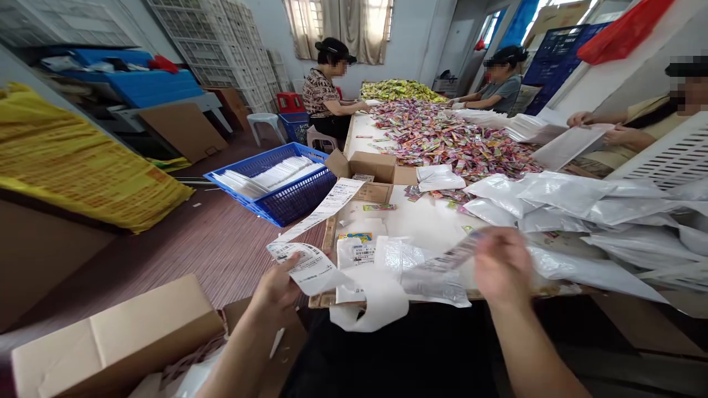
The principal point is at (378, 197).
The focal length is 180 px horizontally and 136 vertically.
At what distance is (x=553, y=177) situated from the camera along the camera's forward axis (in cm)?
59.4

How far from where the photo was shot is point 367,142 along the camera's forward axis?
1.058 metres

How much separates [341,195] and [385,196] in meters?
0.158

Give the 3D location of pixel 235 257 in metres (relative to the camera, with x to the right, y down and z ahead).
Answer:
(-0.901, 0.502, 1.110)

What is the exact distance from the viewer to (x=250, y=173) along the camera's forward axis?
47.78 inches

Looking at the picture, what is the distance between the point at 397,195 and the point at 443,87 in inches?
178.80

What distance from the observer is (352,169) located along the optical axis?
670 mm

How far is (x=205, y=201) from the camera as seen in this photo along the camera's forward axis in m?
1.553

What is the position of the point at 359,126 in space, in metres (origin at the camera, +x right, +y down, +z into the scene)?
(-0.141, -0.701, 1.311)

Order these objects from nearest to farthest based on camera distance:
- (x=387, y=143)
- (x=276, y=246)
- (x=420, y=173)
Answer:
(x=276, y=246) < (x=420, y=173) < (x=387, y=143)

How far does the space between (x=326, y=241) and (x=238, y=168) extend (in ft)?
3.630

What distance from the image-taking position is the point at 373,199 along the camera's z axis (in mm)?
601

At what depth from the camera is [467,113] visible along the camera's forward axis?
1318 millimetres

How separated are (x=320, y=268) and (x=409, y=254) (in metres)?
0.195

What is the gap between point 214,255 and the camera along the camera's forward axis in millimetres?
1113

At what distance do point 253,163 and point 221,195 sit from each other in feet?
2.214

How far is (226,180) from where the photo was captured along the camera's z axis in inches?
34.32

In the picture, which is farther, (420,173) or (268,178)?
(268,178)

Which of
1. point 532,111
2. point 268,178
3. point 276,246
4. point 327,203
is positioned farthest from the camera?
point 532,111

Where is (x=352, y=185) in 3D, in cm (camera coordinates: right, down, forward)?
(-7.5, -4.6, 51.3)

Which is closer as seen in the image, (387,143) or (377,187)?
(377,187)

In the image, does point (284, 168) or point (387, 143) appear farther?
point (284, 168)

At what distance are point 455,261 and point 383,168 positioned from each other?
0.497m
